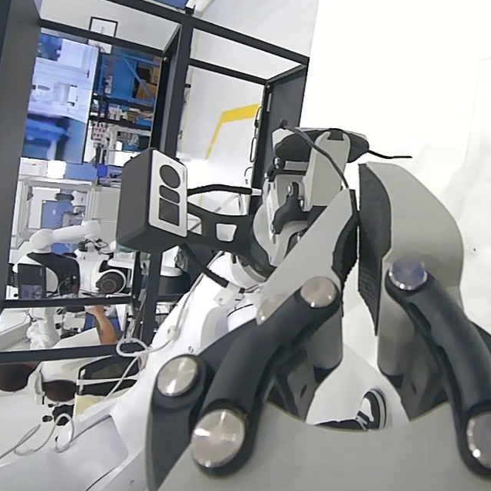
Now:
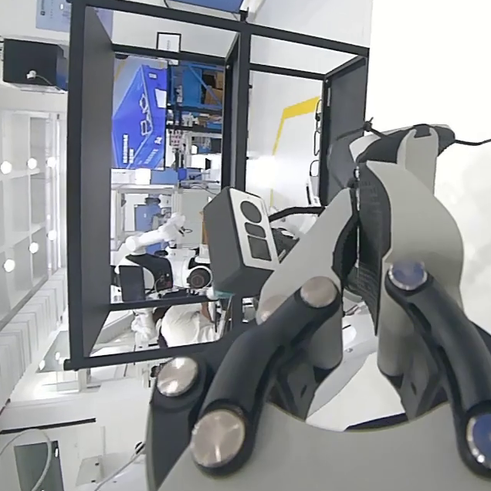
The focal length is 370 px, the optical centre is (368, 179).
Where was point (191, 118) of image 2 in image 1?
[119, 112]
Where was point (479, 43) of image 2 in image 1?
[406, 58]
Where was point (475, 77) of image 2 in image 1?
[400, 88]
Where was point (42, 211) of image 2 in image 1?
out of view
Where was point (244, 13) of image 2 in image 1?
[189, 10]
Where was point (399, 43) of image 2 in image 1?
[337, 50]
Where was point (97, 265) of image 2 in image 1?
out of view
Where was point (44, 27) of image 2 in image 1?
out of view
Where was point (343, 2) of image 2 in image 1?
[294, 12]
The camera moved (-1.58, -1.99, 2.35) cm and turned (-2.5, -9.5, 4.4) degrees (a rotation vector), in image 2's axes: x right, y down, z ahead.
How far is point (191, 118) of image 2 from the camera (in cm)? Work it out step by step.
Same point in image 1: (119, 112)
Lens distortion: too large to triangulate
Depth ~ 420.2 cm
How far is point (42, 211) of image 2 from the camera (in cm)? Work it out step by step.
Same point in image 1: out of view, so can't triangulate
Depth ~ 450.1 cm
